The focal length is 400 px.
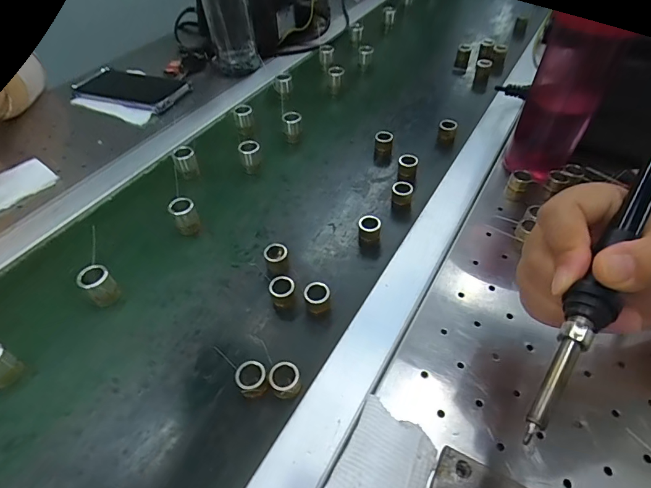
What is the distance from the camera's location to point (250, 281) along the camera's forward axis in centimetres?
35.2

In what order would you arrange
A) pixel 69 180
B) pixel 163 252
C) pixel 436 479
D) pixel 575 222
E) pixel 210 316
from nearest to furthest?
1. pixel 575 222
2. pixel 436 479
3. pixel 210 316
4. pixel 163 252
5. pixel 69 180

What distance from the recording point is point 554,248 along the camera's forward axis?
7.96 inches

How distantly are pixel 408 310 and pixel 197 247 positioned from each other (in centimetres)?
20.7

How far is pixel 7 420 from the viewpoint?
0.28 metres

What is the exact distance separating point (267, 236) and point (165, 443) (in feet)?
0.63

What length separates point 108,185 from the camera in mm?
447

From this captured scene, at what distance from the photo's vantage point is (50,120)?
559 mm

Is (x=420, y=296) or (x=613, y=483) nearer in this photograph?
(x=613, y=483)

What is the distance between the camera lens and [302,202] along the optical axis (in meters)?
0.42

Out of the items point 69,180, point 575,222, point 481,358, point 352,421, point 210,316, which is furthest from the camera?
point 69,180

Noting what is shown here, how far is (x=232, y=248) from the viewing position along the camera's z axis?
0.38 m

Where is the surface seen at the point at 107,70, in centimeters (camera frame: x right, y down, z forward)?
(-34.7, -27.6, 63.5)

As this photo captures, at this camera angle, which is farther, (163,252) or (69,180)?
(69,180)

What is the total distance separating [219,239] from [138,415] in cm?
17.1

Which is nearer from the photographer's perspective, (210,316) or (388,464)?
(388,464)

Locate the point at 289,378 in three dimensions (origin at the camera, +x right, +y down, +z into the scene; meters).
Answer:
(-0.024, 0.091, 0.269)

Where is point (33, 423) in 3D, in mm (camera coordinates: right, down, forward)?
(-202, 124, 276)

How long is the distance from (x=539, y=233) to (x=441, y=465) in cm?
14.6

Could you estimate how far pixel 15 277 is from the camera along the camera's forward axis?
0.37 metres

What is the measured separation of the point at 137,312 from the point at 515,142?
0.43 metres

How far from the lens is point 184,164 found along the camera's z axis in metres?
0.44

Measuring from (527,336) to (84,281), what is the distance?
0.35 m
